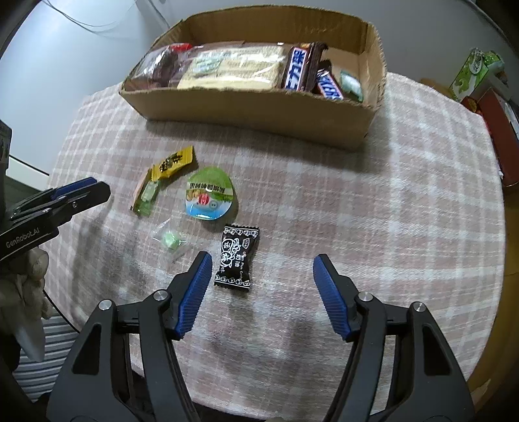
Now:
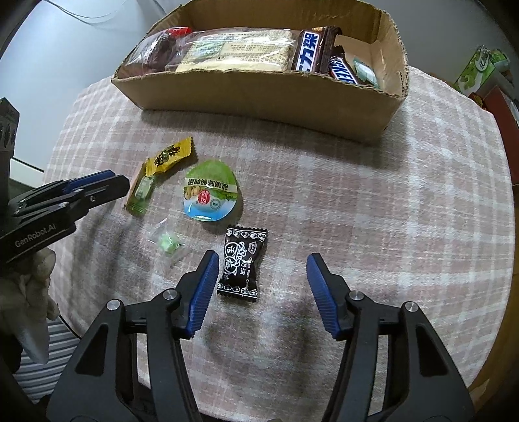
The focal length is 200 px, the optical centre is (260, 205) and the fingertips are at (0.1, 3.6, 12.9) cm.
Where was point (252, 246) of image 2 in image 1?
[246, 242]
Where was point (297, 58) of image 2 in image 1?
[287, 74]
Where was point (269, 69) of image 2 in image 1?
[260, 87]
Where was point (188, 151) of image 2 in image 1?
[189, 158]
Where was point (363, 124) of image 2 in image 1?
[345, 134]
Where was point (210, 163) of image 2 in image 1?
[209, 169]
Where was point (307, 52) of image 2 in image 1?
[295, 68]
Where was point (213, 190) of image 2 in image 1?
[212, 192]
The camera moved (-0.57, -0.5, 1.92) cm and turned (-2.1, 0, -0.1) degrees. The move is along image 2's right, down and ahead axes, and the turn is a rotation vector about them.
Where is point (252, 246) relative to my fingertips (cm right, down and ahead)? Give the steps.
In image 1: (246, 242)
Lens distortion: small
With the camera's turn undone = (246, 242) rotated by (2.1, 0, 0.1) degrees = (246, 234)
Disparity in y = 234 - 246 = -12 px
Pixels from centre = 234 - 205 = 29 px
Depth = (focal length * move down - pixels from centre * move ahead) / disparity = (200 * (-0.5) - 29 * 1.92) / (-12) = (-100 - 55.68) / (-12) = -155.68 / (-12) = 13.0 cm
Right of the camera = (x - centre x) * depth / focal length = (252 - 260) * 13.0 / 200 = -0.5 cm
Down from the camera = (y - centre y) * depth / focal length = (246 - 205) * 13.0 / 200 = 2.7 cm
Offset = (right, down, depth) - fingertips = (-0.5, 2.7, 13.0) - (0.1, 3.6, 12.9) = (-0.6, -0.9, 0.1) cm
Would the fingertips close on that exact spot? yes
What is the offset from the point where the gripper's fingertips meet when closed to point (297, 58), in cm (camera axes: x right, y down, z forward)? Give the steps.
In image 1: (287, 74)
Lens distortion: too large to triangulate
Estimated depth ≈ 12.8 cm
Right of the camera ≈ 3.0 cm
Down from the camera ≈ -11.8 cm
Offset = (right, down, depth) - fingertips = (3.0, -11.8, 12.8) - (0.1, 3.6, 12.9) = (2.9, -15.4, -0.1) cm
Would the fingertips close on that exact spot? no
